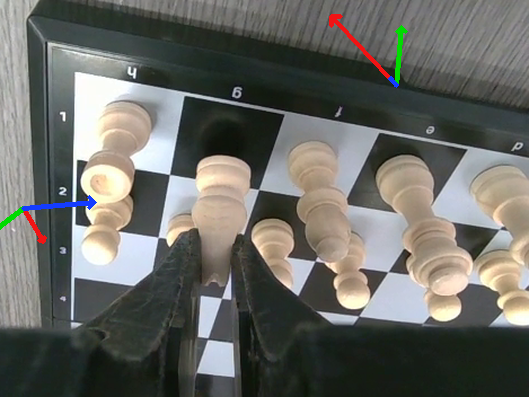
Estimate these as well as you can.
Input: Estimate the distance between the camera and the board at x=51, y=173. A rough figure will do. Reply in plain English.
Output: I'd estimate 16 cm.
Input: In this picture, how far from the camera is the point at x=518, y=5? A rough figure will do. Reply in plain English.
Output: About 15 cm.
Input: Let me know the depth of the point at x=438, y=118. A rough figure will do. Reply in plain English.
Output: The camera is 16 cm from the point at x=438, y=118.
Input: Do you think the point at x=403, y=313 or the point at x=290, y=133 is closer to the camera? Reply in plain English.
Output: The point at x=290, y=133, it seems.
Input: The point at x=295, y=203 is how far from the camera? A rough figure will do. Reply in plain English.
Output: 18 cm.
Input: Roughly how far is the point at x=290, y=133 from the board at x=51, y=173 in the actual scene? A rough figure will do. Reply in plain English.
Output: Straight line: 8 cm.
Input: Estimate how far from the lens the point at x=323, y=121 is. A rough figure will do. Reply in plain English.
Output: Somewhere near 16 cm.
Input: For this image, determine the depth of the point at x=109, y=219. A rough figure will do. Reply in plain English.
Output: I'd say 16 cm.
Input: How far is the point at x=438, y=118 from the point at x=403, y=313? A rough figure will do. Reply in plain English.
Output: Roughly 10 cm.
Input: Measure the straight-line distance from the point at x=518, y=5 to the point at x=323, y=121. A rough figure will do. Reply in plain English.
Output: About 7 cm, straight-line.
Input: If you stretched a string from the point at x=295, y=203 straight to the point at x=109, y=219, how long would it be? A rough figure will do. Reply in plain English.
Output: ~7 cm
